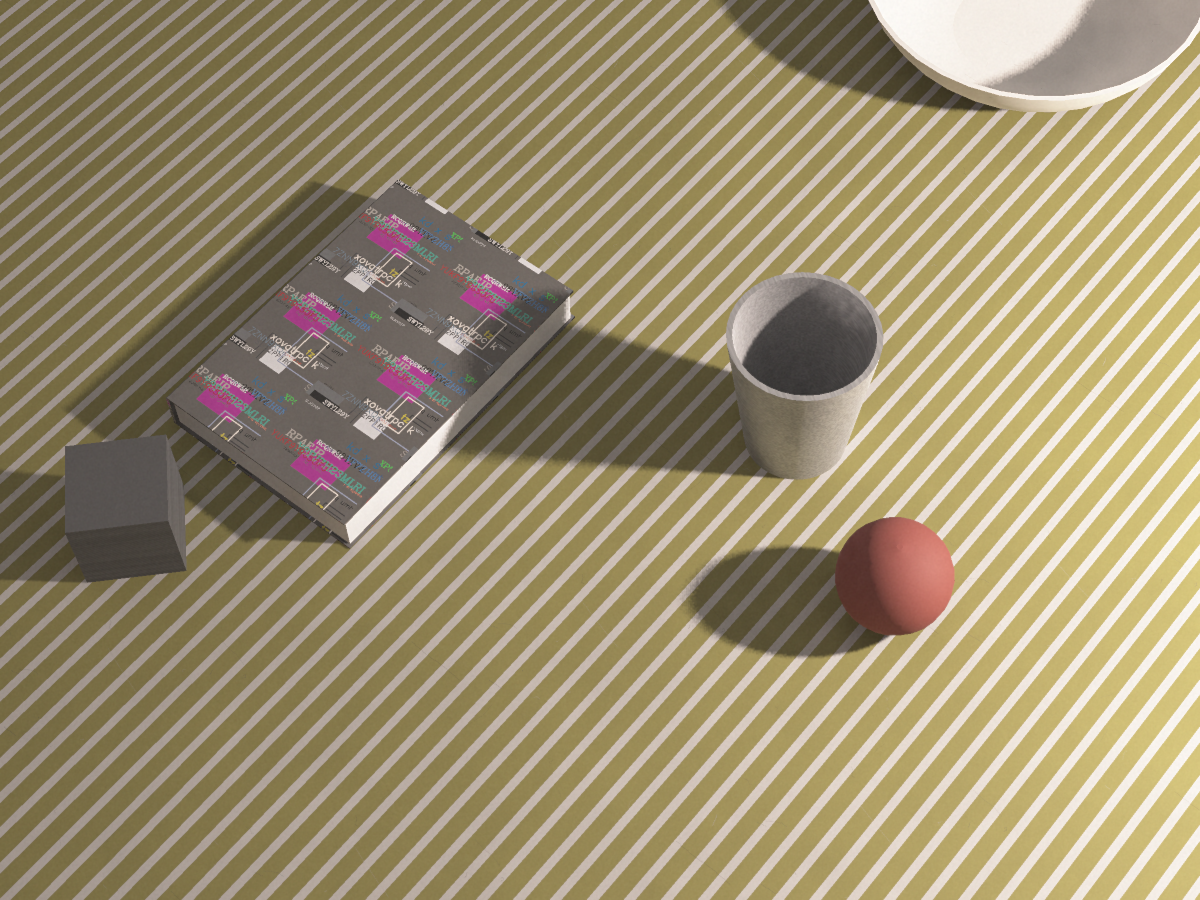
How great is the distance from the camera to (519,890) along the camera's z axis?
3.409ft

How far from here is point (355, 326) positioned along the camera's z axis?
1.180m

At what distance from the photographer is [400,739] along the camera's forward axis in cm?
108.1

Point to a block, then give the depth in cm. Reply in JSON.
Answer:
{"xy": [125, 508], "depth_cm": 109.5}

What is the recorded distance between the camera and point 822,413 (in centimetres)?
108.5

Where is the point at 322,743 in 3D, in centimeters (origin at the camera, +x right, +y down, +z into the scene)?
(-13.2, 13.9, 108.1)

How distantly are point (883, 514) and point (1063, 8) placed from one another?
1.171ft

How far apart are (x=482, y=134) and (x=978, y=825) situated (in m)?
0.482

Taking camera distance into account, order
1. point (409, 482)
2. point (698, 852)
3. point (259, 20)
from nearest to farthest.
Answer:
point (698, 852)
point (409, 482)
point (259, 20)

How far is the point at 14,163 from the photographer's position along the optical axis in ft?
4.181

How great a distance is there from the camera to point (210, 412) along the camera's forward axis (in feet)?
3.784

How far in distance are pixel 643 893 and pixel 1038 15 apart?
577mm

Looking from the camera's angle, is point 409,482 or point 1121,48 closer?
point 409,482

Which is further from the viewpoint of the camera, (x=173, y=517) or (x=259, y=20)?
(x=259, y=20)

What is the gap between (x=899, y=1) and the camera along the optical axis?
4.250 ft

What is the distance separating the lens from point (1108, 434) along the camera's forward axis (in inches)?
45.74

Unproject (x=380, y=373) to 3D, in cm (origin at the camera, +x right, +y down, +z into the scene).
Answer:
(-11.2, -3.9, 116.4)

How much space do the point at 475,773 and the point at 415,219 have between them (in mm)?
314

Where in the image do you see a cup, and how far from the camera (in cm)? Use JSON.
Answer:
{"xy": [805, 358], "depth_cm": 115.3}
